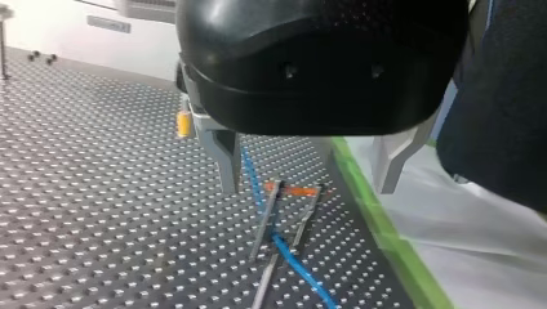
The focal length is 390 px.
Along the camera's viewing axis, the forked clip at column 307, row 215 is 23.3 cm out.
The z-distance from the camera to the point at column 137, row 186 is 46.5 cm.
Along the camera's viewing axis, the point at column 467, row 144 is 84.0 cm out.
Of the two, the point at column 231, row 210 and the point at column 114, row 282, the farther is the point at column 231, row 210.
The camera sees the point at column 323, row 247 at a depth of 46.0 cm.
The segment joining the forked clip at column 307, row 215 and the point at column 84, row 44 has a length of 118.8 cm.
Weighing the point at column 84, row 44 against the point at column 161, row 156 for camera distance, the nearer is the point at column 161, row 156.
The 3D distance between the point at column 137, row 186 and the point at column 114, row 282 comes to 15.3 cm.
